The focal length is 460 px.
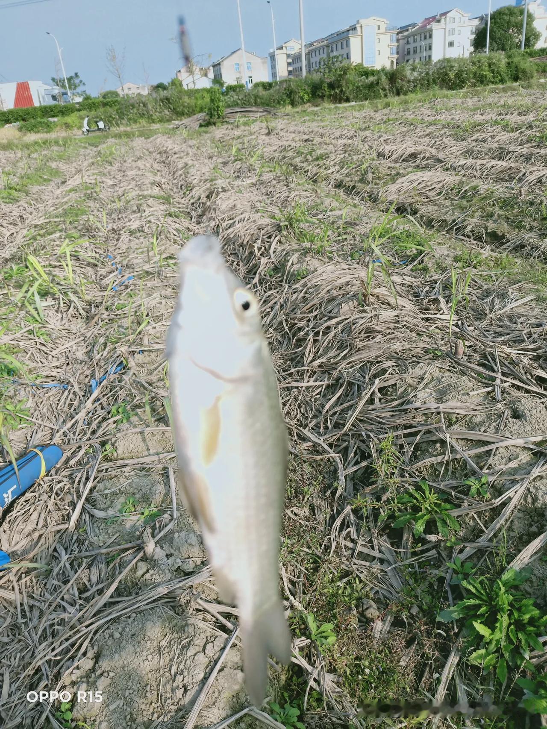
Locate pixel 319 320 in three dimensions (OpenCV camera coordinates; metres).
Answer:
(0.35, -0.34, 3.51)

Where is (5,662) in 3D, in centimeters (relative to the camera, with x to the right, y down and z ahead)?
(-109, 121, 187)

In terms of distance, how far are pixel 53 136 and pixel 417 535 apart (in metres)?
32.1

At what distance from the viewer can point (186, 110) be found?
28969mm

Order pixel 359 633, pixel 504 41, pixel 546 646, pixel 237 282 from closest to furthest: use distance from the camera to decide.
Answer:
pixel 237 282 → pixel 546 646 → pixel 359 633 → pixel 504 41

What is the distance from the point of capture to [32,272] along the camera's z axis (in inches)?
176

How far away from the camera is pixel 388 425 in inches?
104

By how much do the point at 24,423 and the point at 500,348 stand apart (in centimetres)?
309

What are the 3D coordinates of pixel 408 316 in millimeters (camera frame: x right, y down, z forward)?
(973, -346, 3316)

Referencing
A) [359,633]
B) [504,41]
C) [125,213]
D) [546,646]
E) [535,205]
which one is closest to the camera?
[546,646]

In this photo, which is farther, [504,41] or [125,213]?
[504,41]

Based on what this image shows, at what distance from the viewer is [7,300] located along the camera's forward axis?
14.6 feet

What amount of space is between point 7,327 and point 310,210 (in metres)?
4.00

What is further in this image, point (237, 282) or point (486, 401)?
point (486, 401)

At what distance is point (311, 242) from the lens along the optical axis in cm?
453

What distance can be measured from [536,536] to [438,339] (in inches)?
55.1

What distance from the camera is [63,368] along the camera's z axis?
3.60 meters

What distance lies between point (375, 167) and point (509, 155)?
2220 millimetres

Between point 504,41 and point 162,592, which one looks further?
point 504,41

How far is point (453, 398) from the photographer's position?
2641 millimetres

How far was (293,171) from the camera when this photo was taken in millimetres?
9617

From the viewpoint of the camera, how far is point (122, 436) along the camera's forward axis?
2910 millimetres

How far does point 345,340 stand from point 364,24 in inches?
3543
